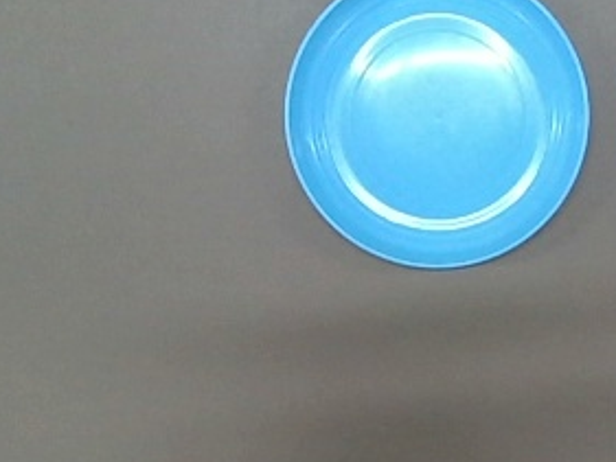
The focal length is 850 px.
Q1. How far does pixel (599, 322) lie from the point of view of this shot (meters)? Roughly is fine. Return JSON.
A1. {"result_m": 0.57}

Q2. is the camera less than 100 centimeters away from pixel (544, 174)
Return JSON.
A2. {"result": true}

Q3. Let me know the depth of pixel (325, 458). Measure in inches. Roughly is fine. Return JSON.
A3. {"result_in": 24}

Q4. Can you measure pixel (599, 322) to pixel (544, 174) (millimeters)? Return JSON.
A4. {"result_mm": 114}

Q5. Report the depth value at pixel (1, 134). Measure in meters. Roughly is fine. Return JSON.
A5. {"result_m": 0.63}

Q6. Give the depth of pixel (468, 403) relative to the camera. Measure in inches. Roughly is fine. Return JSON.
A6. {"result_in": 23}

